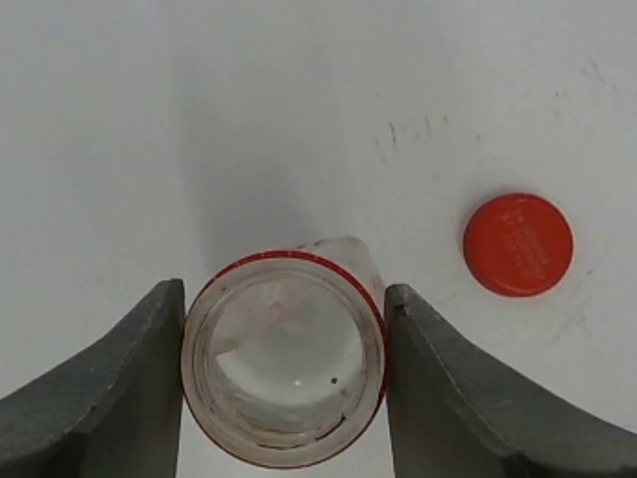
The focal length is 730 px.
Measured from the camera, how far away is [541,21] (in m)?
0.289

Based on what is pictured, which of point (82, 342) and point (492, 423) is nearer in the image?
point (492, 423)

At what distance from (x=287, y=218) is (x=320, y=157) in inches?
1.08

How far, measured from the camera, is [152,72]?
11.24 inches

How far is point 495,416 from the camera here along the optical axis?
0.083 meters

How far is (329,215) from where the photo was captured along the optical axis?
0.283 meters

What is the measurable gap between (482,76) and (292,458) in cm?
19.6

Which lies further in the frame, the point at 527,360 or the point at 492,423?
the point at 527,360

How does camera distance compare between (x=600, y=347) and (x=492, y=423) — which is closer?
(x=492, y=423)

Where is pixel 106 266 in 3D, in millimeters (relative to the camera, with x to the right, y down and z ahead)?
(-83, 11, 280)

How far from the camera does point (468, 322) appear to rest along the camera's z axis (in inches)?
11.05

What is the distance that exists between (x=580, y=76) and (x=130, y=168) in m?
0.182

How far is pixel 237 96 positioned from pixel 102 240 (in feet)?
0.255

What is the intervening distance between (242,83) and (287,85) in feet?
0.058

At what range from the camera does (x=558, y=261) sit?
0.897 feet

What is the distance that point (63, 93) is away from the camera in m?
0.285

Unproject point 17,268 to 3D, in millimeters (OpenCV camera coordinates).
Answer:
(-119, 12, 280)

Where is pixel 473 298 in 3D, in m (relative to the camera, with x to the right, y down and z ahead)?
(0.059, 0.023, 0.281)

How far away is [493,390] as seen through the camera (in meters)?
0.092

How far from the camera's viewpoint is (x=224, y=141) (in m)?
0.284

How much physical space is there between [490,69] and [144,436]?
0.228 metres
